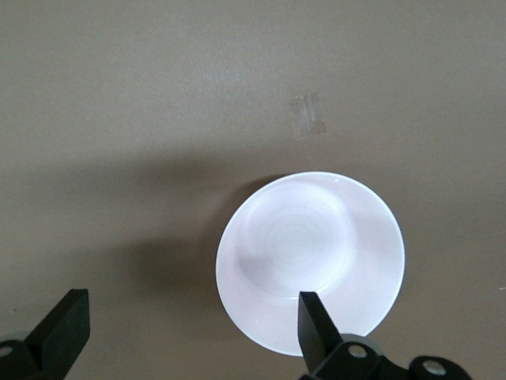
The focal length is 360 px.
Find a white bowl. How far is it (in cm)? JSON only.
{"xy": [317, 232], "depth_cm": 26.2}
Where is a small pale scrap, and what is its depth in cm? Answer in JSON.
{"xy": [307, 120], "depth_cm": 25.4}
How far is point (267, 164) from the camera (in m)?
0.256
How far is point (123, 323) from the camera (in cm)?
26.0
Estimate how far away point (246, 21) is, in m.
0.244
